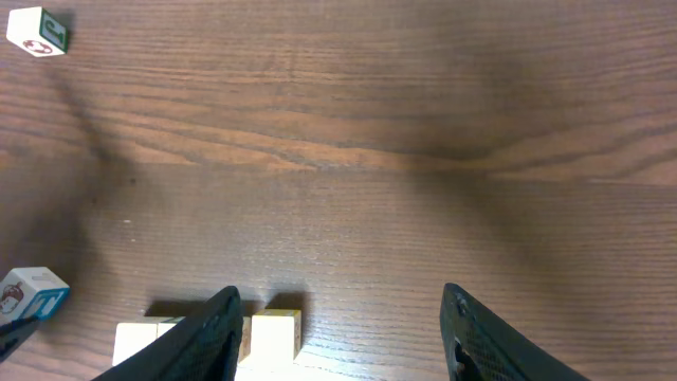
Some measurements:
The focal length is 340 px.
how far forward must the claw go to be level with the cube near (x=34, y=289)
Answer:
roughly 128 millimeters
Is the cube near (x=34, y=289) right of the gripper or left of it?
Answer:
left
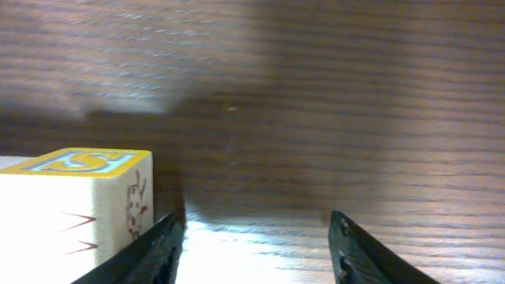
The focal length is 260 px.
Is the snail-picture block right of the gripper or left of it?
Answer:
left
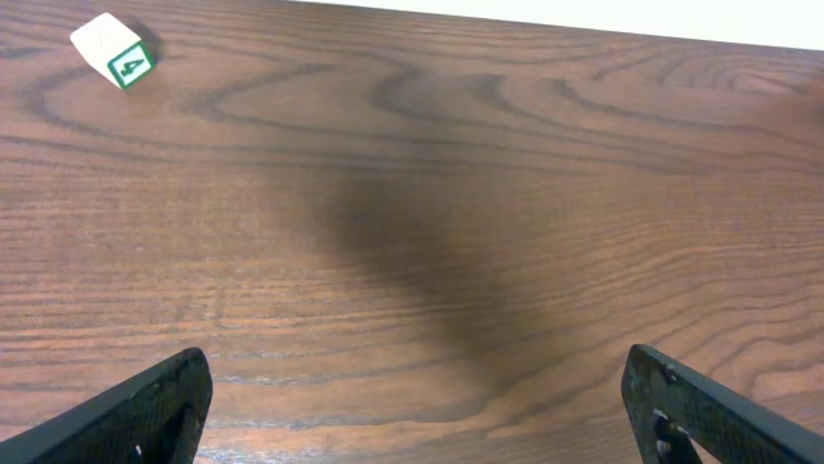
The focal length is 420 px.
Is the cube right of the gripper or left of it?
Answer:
left
